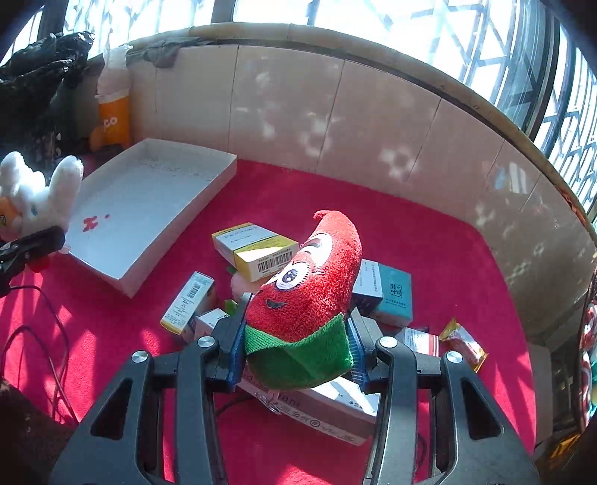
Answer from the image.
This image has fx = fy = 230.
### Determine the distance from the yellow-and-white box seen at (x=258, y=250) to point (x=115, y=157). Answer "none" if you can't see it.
About 39.5 centimetres.

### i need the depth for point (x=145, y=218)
About 29.8 centimetres.

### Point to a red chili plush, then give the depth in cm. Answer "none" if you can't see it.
(x=310, y=295), 9.3 centimetres

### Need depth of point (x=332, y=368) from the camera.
About 8.2 centimetres.

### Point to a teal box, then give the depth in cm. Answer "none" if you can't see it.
(x=392, y=295), 24.8 centimetres

